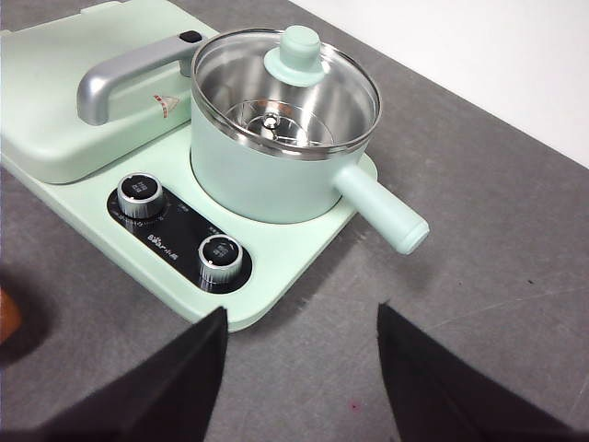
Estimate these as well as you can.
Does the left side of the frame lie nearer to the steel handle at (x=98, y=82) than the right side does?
yes
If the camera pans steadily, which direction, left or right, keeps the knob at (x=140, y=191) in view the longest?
left
